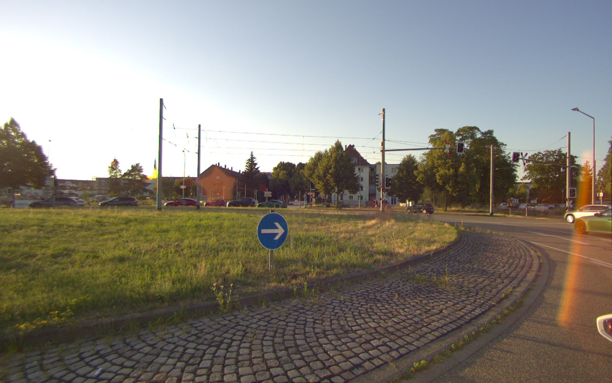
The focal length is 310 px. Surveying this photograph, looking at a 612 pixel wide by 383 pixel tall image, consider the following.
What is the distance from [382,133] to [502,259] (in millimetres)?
20194

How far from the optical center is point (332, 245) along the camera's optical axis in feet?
24.3

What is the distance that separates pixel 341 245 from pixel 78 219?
10.2 meters

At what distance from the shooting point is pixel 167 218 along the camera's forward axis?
1313cm

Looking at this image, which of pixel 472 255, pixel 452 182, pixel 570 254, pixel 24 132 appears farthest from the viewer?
pixel 24 132

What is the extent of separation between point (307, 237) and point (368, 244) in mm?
1659

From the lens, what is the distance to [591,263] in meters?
7.59

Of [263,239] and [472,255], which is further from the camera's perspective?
[472,255]

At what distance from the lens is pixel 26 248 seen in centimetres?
627

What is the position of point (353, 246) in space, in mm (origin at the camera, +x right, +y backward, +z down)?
(1073, -7462, 1200)

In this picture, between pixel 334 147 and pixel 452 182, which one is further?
pixel 334 147

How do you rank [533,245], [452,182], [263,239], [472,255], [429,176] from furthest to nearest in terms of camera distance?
[429,176] → [452,182] → [533,245] → [472,255] → [263,239]

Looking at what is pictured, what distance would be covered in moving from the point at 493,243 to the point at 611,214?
9.25 metres

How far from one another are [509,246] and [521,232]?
650cm

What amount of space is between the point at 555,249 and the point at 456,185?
37.9 m

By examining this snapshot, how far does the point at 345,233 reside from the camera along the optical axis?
1030cm

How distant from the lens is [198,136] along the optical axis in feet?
109

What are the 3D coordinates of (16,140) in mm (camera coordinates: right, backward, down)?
(-52447, -56338, -9246)

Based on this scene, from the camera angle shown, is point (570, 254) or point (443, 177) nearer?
point (570, 254)

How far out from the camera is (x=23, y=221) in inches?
410

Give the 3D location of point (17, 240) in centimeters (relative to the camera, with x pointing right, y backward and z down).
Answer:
(-662, -714, 102)

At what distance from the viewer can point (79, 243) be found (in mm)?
7019

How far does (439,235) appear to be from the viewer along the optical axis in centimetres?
1042
